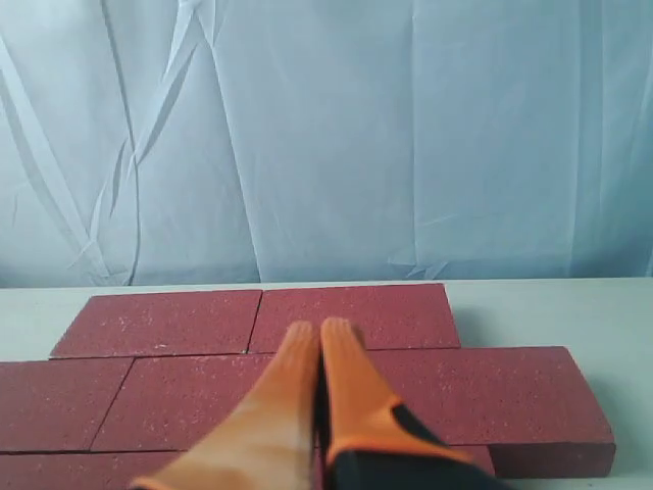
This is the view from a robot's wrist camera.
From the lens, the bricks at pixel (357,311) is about 62 centimetres away.
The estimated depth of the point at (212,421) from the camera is 49 centimetres.
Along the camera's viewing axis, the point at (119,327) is 63 centimetres out.
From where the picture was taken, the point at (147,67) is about 65 centimetres away.
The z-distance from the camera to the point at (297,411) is 8 centimetres.
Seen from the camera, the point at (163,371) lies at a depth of 56 centimetres.
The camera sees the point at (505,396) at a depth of 49 centimetres.
